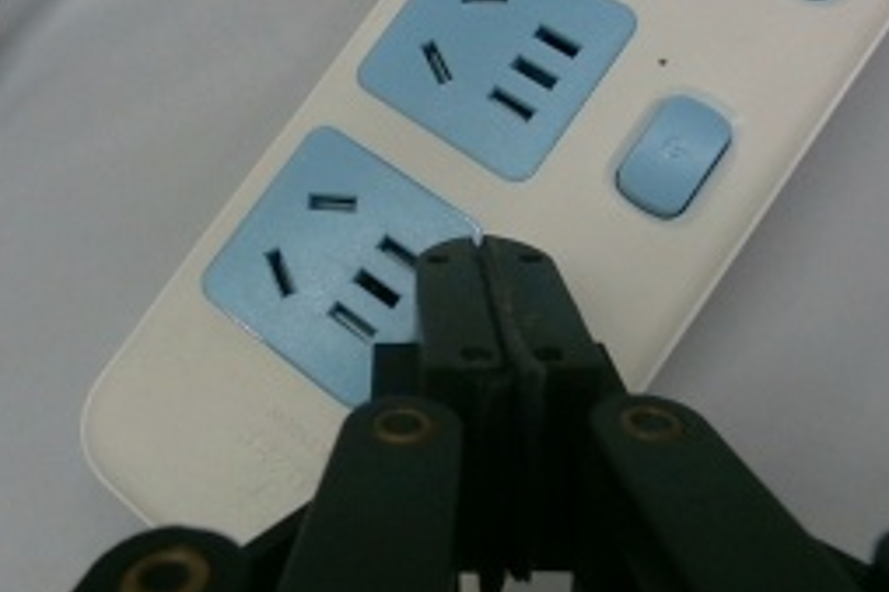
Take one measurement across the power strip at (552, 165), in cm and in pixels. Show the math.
Actual size ~ 6.9 cm
Edges: (365, 25), (712, 285)
Apparent size = sqrt((712 - 365)**2 + (285 - 25)**2) = 434 px
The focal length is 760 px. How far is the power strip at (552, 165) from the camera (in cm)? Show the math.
Distance from the camera = focal length * actual size / apparent size = 760 * 6.9 / 434 = 12.1 cm
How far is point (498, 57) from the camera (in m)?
0.12
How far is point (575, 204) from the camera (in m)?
0.12
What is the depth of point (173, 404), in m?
0.12
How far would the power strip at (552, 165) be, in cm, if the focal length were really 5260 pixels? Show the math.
Distance from the camera = focal length * actual size / apparent size = 5260 * 6.9 / 434 = 83.6 cm
